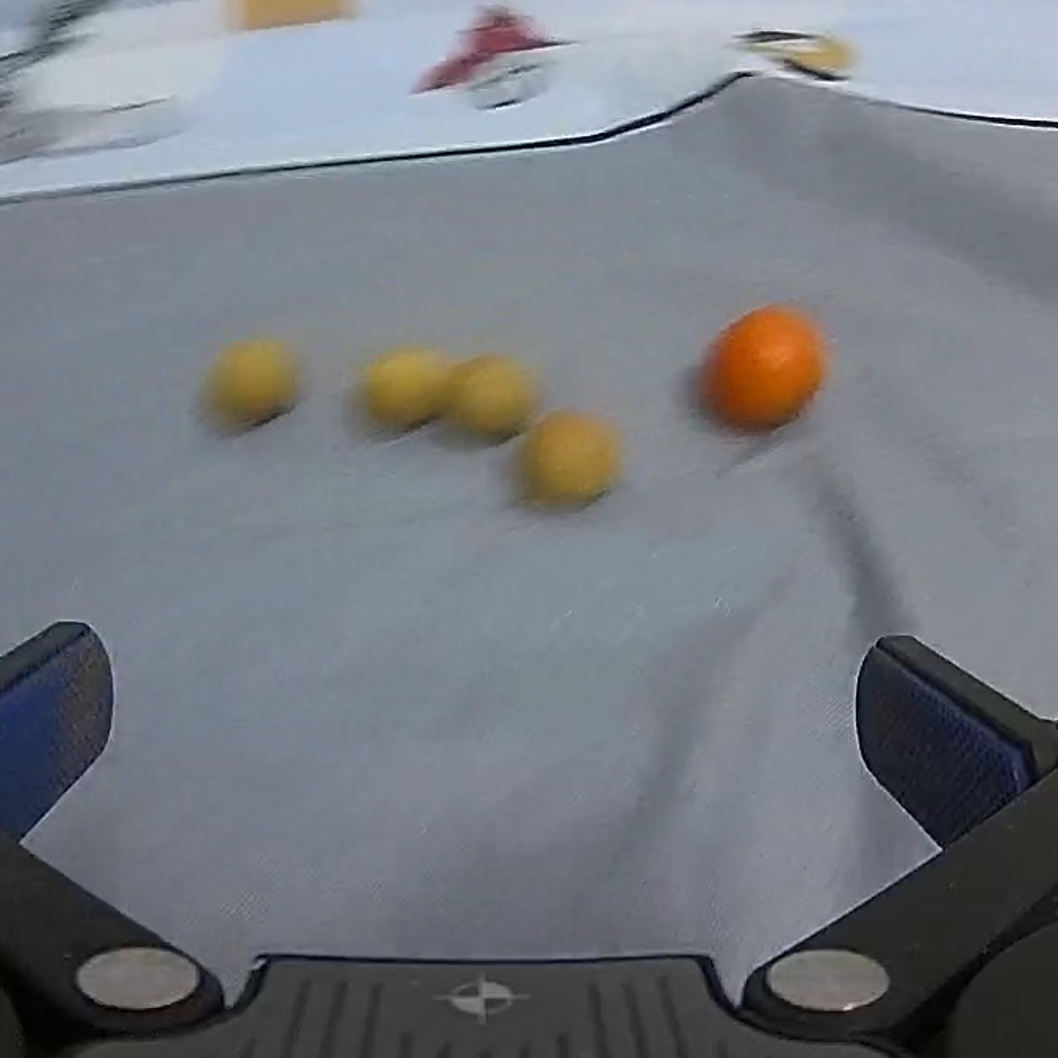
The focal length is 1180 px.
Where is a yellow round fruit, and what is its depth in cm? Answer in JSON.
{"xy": [570, 454], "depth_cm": 32.7}
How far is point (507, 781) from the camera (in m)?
0.26
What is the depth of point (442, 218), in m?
0.44
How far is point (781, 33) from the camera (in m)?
0.54
